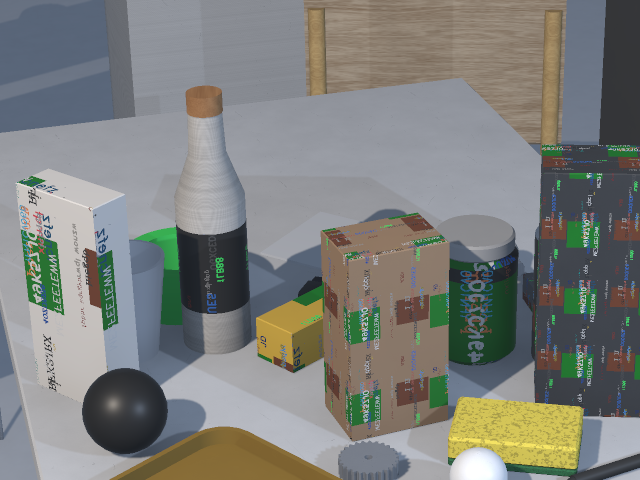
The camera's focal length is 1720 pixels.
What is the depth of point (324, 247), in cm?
133.3
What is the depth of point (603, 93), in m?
2.161
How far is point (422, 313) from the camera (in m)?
1.329
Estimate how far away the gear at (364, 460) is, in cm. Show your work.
Real size ≈ 4.6 cm
Endpoints: (338, 460), (398, 460)
Size in the image = 398 - 338 = 60 px
Depth = focal length · real size / size in the image = 1720 · 4.6 / 60 = 131.9 cm
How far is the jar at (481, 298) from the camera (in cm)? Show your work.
Real size ≈ 12.6 cm
Endpoints: (474, 215), (488, 363)
Size in the image = √((488 - 474)² + (363 - 215)²) = 149 px
Depth = focal length · real size / size in the image = 1720 · 12.6 / 149 = 145.4 cm
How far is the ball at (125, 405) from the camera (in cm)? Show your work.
Real size ≈ 6.5 cm
Endpoints: (125, 368), (125, 453)
Size in the image = 453 - 368 = 85 px
Depth = focal length · real size / size in the image = 1720 · 6.5 / 85 = 131.5 cm
